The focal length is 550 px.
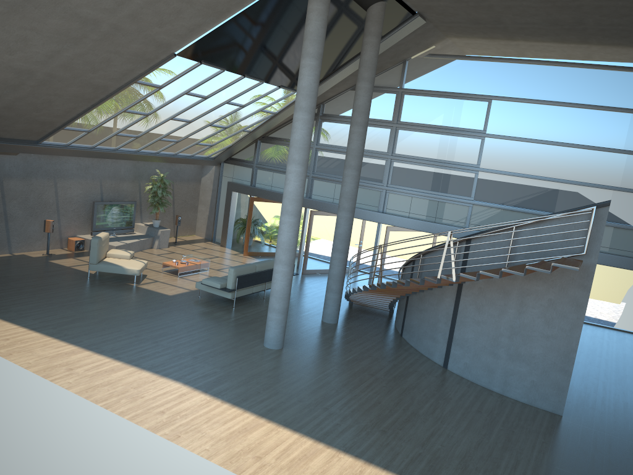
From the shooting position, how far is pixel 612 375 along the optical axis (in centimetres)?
1149

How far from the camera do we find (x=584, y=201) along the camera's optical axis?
1366 centimetres

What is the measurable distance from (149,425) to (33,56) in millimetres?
6681

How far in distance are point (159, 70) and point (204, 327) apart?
535 cm

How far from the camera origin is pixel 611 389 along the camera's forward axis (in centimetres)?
1066

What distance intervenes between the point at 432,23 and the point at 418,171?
388 cm

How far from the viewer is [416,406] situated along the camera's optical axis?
873 centimetres

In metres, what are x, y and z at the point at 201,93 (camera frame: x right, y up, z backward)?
(-2.75, 3.44, -13.08)

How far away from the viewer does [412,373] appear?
33.0 ft

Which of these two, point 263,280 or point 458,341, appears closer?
point 458,341

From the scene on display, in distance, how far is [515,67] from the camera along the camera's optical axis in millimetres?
13932

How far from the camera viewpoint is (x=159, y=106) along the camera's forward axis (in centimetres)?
1310

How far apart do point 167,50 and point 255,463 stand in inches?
311

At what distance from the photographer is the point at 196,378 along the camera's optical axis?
339 inches

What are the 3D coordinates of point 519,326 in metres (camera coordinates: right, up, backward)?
(3.49, -1.52, -9.42)

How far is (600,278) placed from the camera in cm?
2389

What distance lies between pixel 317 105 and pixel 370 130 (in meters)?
1.98

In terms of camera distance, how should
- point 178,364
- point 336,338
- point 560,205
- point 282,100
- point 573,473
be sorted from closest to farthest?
point 573,473
point 178,364
point 336,338
point 560,205
point 282,100

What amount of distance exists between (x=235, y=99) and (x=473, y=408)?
9.41 meters

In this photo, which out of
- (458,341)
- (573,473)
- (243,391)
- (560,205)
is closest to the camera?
(573,473)

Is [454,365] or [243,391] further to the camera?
[454,365]

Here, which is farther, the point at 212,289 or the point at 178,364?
the point at 212,289

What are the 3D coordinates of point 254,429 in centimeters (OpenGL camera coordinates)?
(-82, -257, -733)
